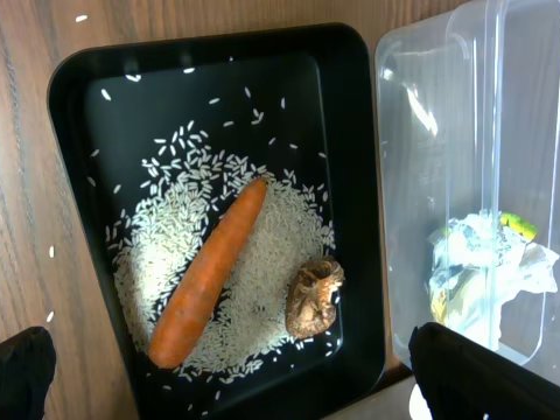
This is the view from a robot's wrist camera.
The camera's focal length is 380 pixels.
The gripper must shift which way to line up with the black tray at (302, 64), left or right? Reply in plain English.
In the photo, the black tray at (302, 64) is found to the right of the gripper.
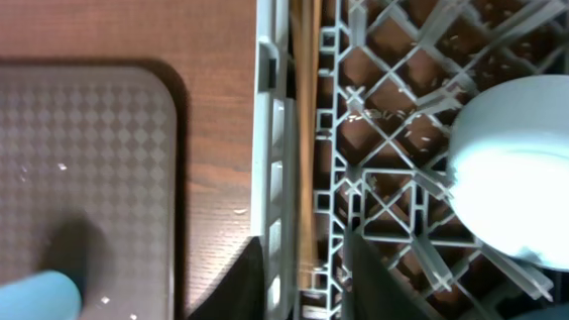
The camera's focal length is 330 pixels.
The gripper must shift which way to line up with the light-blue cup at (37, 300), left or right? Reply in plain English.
In the photo, the light-blue cup at (37, 300) is found to the left of the gripper.
